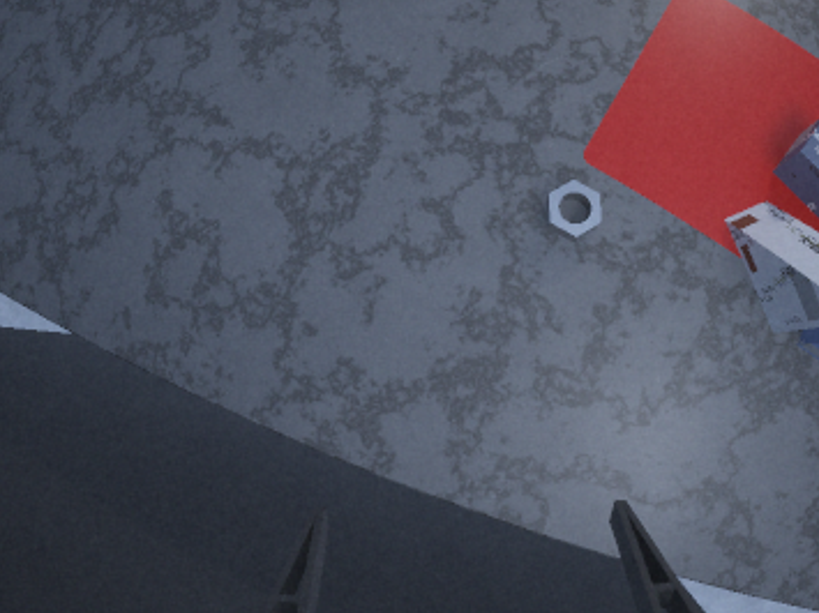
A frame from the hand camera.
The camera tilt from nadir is 11°.
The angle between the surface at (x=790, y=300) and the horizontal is 90°.
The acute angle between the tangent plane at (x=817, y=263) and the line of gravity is 37°.
